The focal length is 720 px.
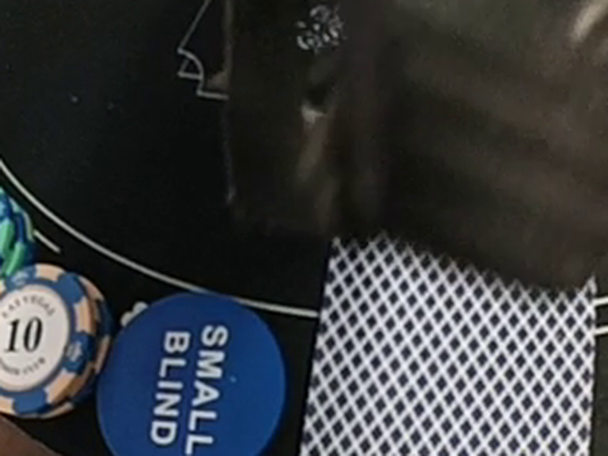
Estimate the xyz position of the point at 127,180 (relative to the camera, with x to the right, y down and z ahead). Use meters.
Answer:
(-0.050, -0.014, 0.200)

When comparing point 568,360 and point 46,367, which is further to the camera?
point 46,367

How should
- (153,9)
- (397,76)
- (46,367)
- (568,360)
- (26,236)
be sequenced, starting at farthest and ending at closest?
1. (153,9)
2. (26,236)
3. (46,367)
4. (568,360)
5. (397,76)

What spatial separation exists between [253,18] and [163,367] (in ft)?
0.32

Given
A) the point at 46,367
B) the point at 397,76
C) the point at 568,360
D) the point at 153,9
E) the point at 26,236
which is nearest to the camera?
the point at 397,76

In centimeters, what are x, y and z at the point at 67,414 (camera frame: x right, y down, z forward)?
(-6.1, 4.6, 17.2)

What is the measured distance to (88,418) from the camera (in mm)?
170

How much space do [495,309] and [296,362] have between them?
47 millimetres

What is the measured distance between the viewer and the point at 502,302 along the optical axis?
0.16 meters

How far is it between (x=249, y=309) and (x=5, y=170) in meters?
0.10

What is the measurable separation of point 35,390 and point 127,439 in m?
0.03

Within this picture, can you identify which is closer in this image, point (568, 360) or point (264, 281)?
point (568, 360)

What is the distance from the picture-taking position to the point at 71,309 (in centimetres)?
17.4

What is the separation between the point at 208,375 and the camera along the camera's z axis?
16.4cm

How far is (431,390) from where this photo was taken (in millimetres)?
153

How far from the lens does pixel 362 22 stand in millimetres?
37

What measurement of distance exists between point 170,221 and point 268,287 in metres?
0.04

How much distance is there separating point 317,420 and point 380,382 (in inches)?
0.64

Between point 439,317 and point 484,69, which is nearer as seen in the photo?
point 484,69

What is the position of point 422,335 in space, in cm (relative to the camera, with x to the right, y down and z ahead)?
(2.7, 2.4, 15.8)

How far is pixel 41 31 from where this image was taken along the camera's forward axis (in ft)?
0.79

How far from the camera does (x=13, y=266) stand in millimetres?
189

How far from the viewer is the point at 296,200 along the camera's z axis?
3.96 inches
